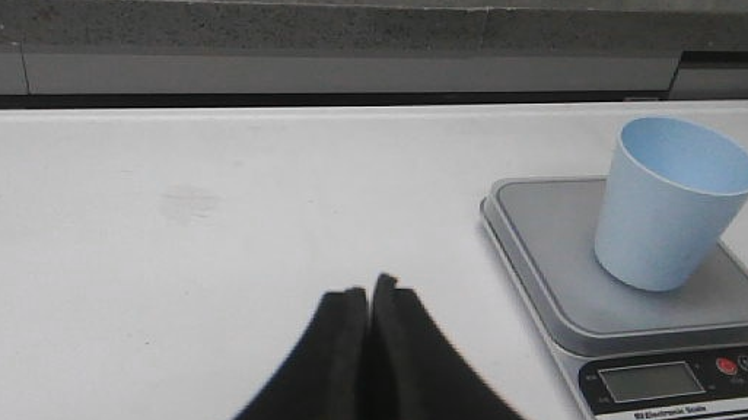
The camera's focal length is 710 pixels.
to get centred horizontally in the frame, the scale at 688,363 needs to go left.
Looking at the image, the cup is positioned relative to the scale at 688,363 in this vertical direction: up.
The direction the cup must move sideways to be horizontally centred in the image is left.
